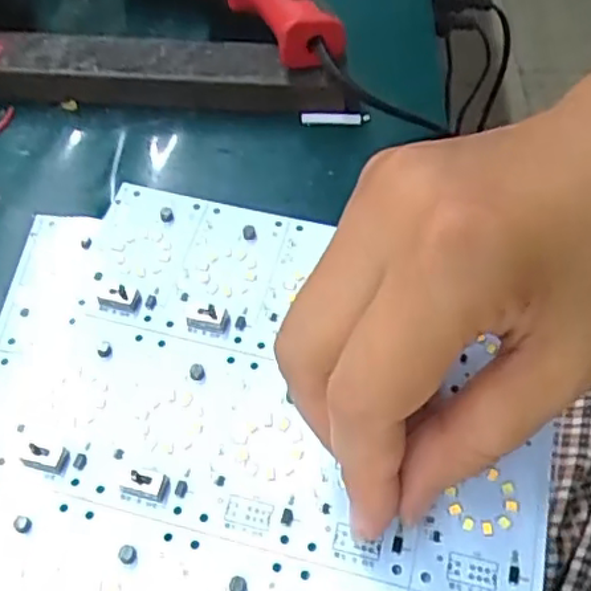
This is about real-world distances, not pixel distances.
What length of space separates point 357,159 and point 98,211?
126 mm

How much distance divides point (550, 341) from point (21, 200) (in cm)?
26.2

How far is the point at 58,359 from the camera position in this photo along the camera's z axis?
0.788ft

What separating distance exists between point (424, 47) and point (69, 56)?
0.325m

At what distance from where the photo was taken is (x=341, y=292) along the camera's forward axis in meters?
0.178

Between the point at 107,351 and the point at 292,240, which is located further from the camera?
the point at 292,240

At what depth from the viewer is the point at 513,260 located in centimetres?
15.5

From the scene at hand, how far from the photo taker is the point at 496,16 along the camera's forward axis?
55.9cm

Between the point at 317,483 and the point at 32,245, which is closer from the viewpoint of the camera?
the point at 317,483

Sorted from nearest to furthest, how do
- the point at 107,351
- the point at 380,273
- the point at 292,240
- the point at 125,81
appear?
1. the point at 380,273
2. the point at 107,351
3. the point at 292,240
4. the point at 125,81

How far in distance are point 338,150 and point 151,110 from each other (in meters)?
0.098

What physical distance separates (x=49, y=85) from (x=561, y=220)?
0.951ft

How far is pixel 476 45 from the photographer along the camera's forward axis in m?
0.633

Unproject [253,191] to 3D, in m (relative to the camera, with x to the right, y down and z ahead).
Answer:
(-0.019, -0.048, 0.344)

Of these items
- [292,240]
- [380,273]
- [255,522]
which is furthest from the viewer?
[292,240]

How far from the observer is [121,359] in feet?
0.785

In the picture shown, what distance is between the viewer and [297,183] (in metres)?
0.345

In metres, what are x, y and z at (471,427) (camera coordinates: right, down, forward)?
(0.044, 0.033, 0.185)

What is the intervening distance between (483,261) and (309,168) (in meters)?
0.210

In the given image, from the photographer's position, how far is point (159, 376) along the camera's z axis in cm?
23.6

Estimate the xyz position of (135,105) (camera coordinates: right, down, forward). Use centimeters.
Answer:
(-8.1, -9.7, 37.5)

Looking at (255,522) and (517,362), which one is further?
(255,522)

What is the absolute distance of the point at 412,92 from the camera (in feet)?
2.135
